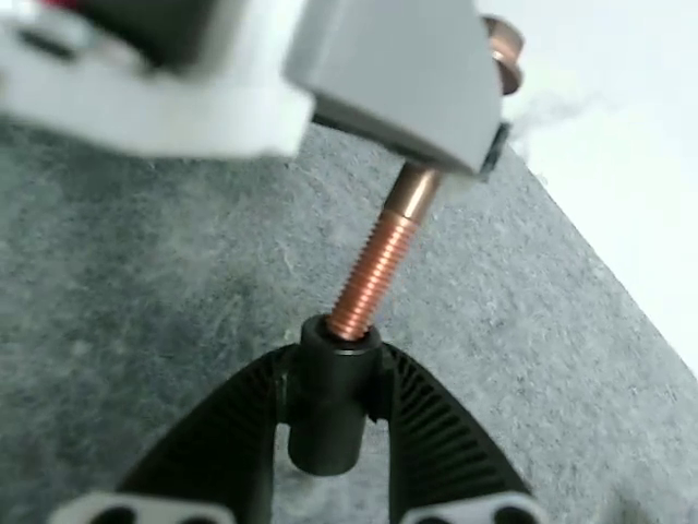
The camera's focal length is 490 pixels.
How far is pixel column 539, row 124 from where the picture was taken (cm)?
Estimated at 45 cm.
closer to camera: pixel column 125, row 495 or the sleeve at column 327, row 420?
Pixel column 125, row 495 is nearer.
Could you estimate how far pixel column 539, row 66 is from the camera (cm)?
Approximately 44 cm.
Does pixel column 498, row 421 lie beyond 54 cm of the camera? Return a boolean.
False
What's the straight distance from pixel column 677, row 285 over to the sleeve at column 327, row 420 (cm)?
Estimated: 40 cm.
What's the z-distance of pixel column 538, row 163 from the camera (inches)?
18 in or so.
